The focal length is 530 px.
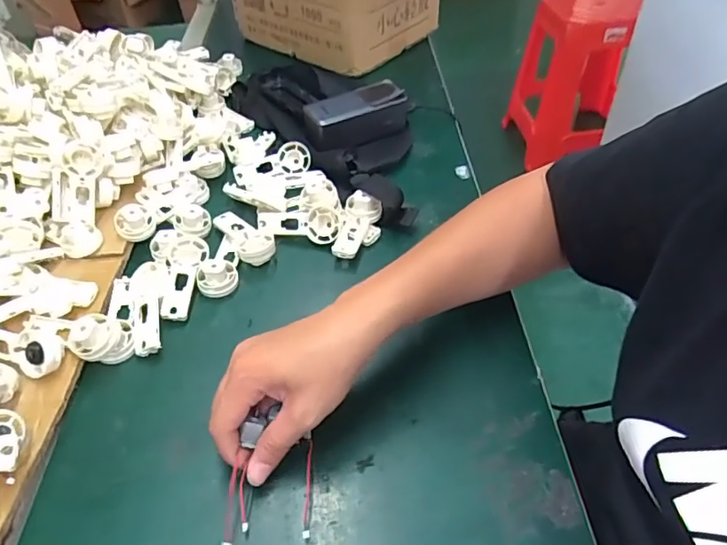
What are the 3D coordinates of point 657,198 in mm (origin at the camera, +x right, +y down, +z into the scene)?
(216, -54, 397)

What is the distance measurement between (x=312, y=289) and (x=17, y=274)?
27.4 centimetres

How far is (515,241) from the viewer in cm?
44.0

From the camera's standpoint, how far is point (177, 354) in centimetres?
47.4

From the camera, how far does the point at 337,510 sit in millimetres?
377

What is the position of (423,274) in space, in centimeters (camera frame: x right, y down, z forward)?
(4.6, 0.2, 41.1)

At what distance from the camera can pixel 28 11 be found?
114.7 centimetres

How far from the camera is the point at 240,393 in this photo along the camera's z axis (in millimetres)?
359

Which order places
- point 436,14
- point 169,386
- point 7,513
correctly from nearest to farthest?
point 7,513, point 169,386, point 436,14

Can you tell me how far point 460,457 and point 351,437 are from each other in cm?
8.5

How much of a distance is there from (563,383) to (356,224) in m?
0.975

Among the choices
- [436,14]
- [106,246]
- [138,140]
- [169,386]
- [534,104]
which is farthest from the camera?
[534,104]

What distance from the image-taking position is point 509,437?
1.370 feet

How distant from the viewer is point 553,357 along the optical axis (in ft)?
4.418

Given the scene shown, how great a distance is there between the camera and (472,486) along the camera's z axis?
38.7 centimetres

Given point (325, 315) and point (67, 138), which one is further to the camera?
point (67, 138)

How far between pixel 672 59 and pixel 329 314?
4.688 ft

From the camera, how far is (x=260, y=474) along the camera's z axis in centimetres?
37.2

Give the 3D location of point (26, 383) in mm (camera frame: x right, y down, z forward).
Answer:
(-279, 92, 427)

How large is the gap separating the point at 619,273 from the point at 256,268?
13.36 inches

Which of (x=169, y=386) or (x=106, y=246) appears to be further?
(x=106, y=246)

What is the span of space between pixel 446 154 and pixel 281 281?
11.63 inches

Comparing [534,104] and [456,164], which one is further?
[534,104]
